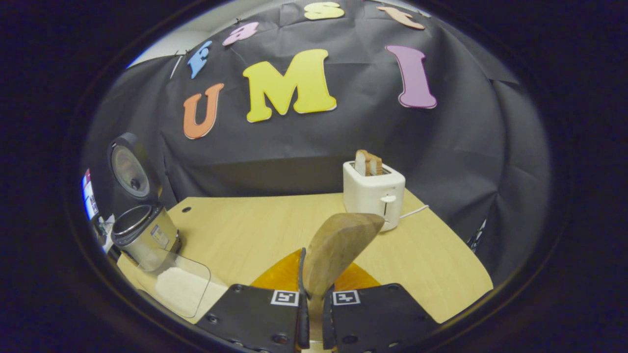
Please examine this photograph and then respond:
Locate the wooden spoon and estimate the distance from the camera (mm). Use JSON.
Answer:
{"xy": [338, 250], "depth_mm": 75}

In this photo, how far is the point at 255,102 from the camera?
1.699ft

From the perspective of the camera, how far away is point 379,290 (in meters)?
0.067

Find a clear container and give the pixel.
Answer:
[179, 284]

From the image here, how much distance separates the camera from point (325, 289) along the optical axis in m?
0.077

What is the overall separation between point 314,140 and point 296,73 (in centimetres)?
30.6

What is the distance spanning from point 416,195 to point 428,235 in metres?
0.271

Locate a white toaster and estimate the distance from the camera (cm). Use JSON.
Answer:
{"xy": [374, 193], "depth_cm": 33.2}

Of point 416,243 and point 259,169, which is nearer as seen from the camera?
point 416,243

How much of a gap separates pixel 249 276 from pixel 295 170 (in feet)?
1.468

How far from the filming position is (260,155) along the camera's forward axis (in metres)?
0.599

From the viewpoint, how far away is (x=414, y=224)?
1.246 ft

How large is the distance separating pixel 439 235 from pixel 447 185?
295 mm

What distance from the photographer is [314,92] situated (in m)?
0.454

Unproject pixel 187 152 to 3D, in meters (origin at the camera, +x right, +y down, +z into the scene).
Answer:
(-0.685, -0.242, 0.676)

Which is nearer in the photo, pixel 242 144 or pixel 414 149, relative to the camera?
pixel 414 149

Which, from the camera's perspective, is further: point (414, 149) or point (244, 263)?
point (414, 149)

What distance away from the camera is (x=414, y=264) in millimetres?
256

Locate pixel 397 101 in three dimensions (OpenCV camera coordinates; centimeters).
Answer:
(27.5, -32.8, 39.1)

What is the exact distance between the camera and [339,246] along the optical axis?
0.075 m
